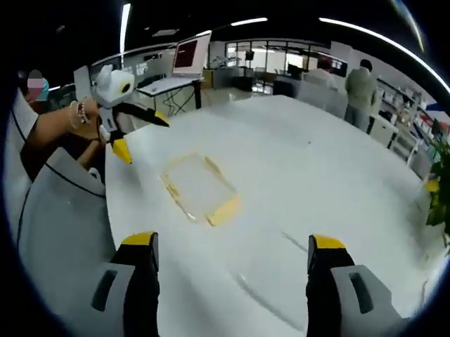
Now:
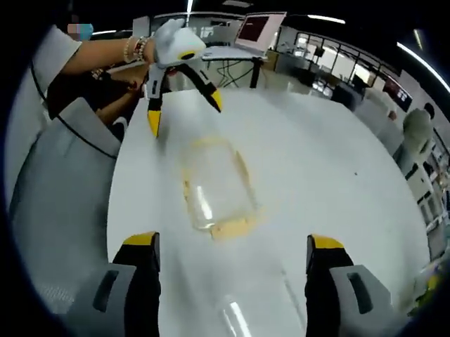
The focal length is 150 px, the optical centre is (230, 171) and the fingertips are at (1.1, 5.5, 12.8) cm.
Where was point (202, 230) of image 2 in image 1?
[198, 221]
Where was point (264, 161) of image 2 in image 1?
[229, 158]
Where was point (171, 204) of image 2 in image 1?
[166, 210]
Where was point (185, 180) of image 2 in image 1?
[172, 189]
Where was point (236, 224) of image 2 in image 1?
[224, 207]
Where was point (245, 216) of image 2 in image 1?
[229, 200]
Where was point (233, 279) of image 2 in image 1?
[235, 255]
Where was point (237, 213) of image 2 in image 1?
[222, 200]
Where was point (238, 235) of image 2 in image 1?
[229, 218]
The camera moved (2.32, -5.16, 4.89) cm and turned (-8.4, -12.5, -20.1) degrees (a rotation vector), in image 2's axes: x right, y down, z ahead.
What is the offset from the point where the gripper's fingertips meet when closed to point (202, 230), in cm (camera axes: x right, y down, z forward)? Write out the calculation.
Match in image 1: (198, 221)
Lens distortion: small
With the camera's turn undone = (198, 221) rotated by (8.4, 12.5, 20.1) degrees = (221, 189)
Parallax in y = 189 - 230 = -41 px
Pixels from centre = 189 - 171 = 18 px
Depth = (focal length * move down - pixels from centre * move ahead) / parallax = (150 * (-5.16) - 18 * 4.89) / (-41) = (-774 - 88.02) / (-41) = -862.02 / (-41) = 21.0 cm
Right of the camera ≈ -4.2 cm
Down from the camera ≈ 8.9 cm
From the fingertips = (right, down, depth) - fingertips = (-4.2, 8.9, 21.0) - (1.1, 5.5, 12.8) = (-5.3, 3.4, 8.2) cm
Between the fingers? no
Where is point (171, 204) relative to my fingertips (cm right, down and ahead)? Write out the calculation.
Match in image 1: (166, 210)
Lens distortion: small
With the camera's turn undone = (166, 210) rotated by (8.4, 12.5, 20.1) degrees = (197, 169)
Parallax in y = 169 - 204 = -35 px
Pixels from centre = 169 - 171 = -2 px
Depth = (focal length * move down - pixels from centre * move ahead) / parallax = (150 * (-5.16) - (-2) * 4.89) / (-35) = (-774 - (-9.78)) / (-35) = -764.22 / (-35) = 21.8 cm
Right of the camera ≈ -9.2 cm
Down from the camera ≈ 5.2 cm
From the fingertips = (right, down, depth) - fingertips = (-9.2, 5.2, 21.8) - (1.1, 5.5, 12.8) = (-10.3, -0.3, 9.0) cm
Between the fingers? no
